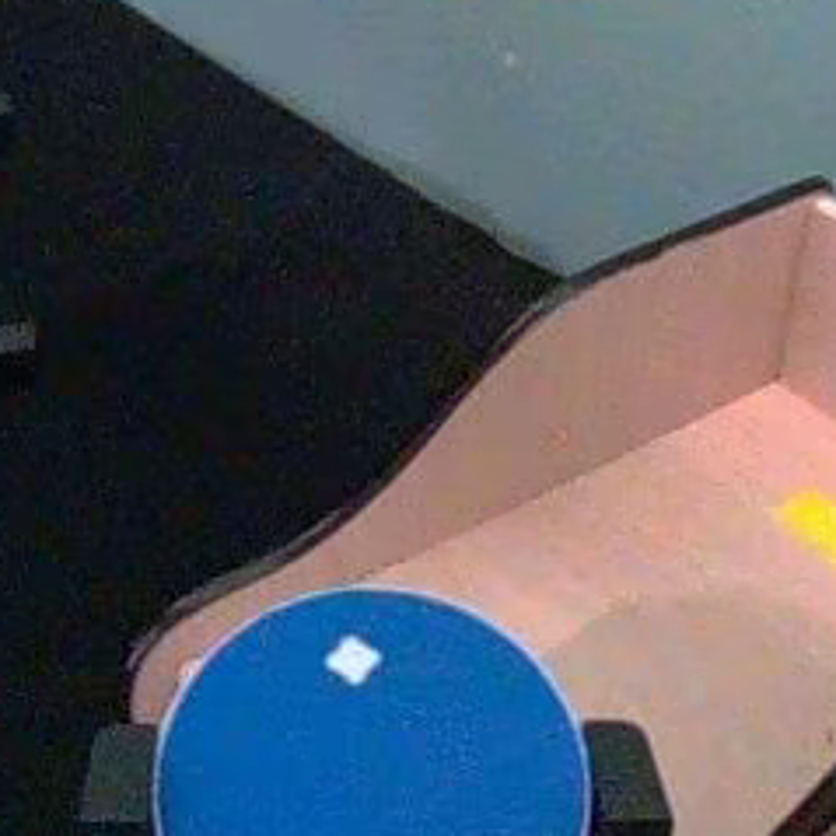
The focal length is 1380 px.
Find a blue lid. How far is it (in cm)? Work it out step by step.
Position in the image: (372, 760)
Opposite edges: (159, 797), (585, 797)
Size in pixels = 585 − 159 = 426 px
Actual size ≈ 4.6 cm
Depth = focal length × actual size / size in pixels = 1380 × 4.6 / 426 = 14.9 cm
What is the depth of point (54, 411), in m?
0.489
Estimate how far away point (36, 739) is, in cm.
37.2
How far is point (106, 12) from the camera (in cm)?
77.8
